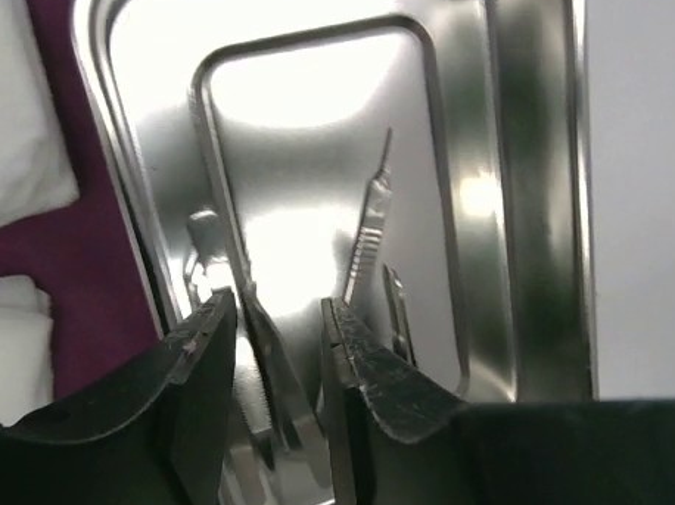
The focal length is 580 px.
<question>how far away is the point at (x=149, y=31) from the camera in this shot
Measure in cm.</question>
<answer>18.4 cm</answer>
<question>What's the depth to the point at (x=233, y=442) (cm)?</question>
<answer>23.0 cm</answer>
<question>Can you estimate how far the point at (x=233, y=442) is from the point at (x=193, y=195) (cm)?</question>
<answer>10.1 cm</answer>
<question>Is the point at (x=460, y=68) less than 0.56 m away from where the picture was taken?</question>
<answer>Yes</answer>
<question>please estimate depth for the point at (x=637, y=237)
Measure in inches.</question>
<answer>11.3 in</answer>
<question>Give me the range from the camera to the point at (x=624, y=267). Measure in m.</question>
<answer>0.288 m</answer>
